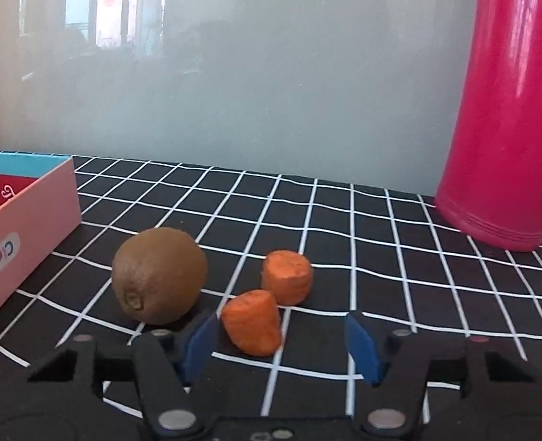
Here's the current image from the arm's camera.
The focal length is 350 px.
camera distance: pixel (176, 208) less than pixel (451, 434)? Return a boolean.
=> False
camera distance: pixel (136, 306) less than pixel (65, 117)? Return a boolean.
=> True
camera distance: pixel (462, 235) less than pixel (295, 84)? Return a boolean.
=> True
Length of the straight line joining pixel (65, 117) and pixel (176, 208)? (Unit: centimeters) Round it. Use a full sentence.
=> The direct distance between pixel (65, 117) and pixel (176, 208) works out to 30 centimeters.
